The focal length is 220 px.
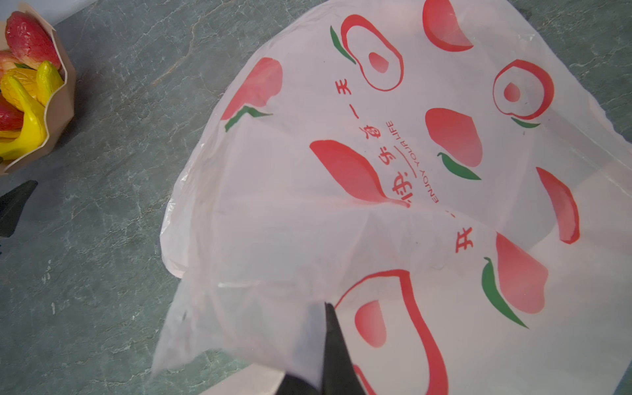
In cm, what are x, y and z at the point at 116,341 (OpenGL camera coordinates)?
(-29.1, -20.2, -31.7)

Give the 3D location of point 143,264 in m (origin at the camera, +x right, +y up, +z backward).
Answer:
(-0.253, -0.099, -0.318)

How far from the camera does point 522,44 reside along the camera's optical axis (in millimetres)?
224

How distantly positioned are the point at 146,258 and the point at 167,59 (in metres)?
0.285

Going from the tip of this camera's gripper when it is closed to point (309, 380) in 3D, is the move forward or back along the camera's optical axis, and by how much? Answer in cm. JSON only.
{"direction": "back", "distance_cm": 3.4}

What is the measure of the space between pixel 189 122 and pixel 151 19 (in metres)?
0.191

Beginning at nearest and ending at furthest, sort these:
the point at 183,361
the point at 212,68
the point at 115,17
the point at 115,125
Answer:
the point at 183,361, the point at 212,68, the point at 115,125, the point at 115,17

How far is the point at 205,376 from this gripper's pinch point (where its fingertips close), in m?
0.289

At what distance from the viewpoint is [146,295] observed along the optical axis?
31.2 centimetres

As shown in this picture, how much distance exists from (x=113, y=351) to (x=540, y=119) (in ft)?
1.943

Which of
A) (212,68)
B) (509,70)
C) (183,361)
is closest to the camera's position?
(509,70)

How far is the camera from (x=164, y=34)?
350mm

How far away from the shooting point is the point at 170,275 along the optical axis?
1.000 ft

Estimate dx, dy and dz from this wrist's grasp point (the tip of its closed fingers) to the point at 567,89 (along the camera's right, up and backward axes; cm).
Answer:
(24.2, 14.3, -11.9)

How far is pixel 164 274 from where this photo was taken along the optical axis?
0.307 meters

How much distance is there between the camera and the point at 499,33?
228mm

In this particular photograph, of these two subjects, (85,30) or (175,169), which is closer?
(175,169)

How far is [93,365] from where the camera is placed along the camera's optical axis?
1.056ft

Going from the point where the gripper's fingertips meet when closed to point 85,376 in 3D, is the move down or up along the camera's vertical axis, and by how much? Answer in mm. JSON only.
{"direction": "down", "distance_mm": 203}

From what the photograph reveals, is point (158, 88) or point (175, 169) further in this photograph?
point (158, 88)

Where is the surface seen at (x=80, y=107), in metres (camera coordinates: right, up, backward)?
(-0.408, 0.135, -0.378)

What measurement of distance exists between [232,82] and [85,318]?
1.304 feet

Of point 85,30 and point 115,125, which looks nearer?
point 115,125

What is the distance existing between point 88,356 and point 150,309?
13.0cm

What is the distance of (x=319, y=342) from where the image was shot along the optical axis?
7.5cm

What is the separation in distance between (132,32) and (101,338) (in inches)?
17.78

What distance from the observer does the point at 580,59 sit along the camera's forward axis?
221 mm
